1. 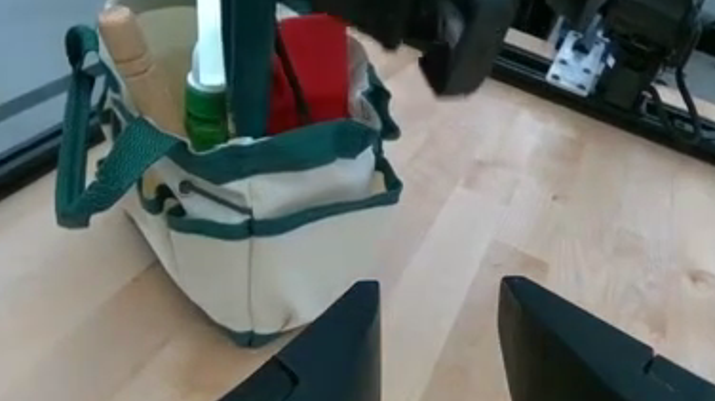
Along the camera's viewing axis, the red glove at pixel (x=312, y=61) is 331 millimeters out.
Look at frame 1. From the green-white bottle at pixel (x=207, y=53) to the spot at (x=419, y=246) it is 226 millimeters.
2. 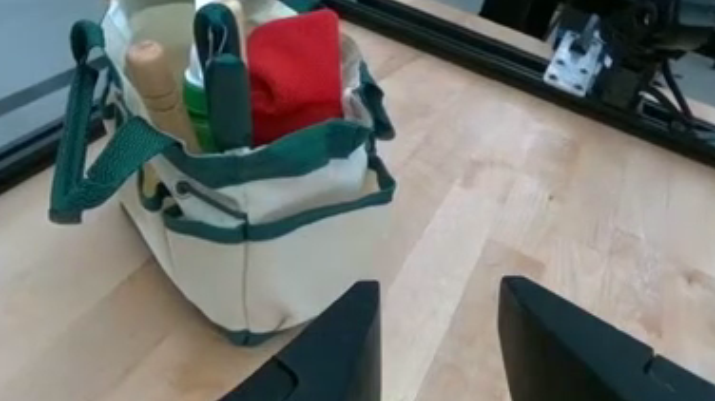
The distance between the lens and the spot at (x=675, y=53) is 640 millimeters.
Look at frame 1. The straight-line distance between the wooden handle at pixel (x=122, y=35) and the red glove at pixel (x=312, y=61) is 97 millimeters.
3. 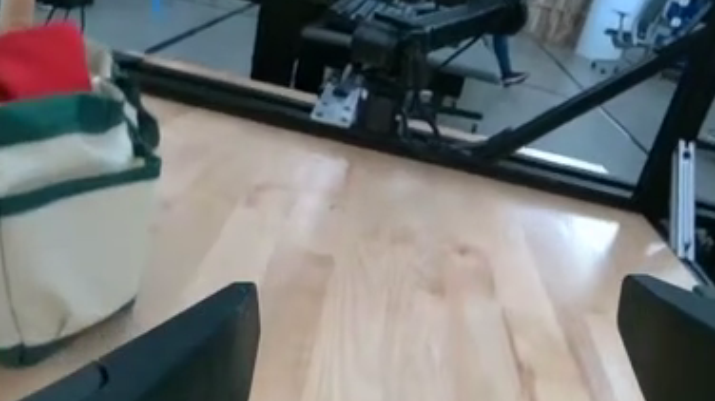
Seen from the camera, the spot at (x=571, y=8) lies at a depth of 5441 millimeters.
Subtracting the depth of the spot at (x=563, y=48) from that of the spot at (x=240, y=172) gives -4932 millimeters.
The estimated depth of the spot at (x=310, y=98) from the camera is 902 millimeters.
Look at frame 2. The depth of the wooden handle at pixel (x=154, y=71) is 290 millimeters.
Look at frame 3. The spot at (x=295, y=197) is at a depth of 598 millimeters.
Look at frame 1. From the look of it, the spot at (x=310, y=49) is 331 millimeters from the camera.
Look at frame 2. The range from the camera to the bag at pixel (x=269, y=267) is 305 millimeters.
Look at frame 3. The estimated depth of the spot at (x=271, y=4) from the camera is 1058 millimeters.
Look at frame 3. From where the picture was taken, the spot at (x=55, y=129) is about 285 millimeters away.
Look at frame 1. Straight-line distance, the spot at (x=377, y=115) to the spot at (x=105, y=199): 135 millimeters.
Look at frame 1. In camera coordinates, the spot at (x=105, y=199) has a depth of 238 millimeters.
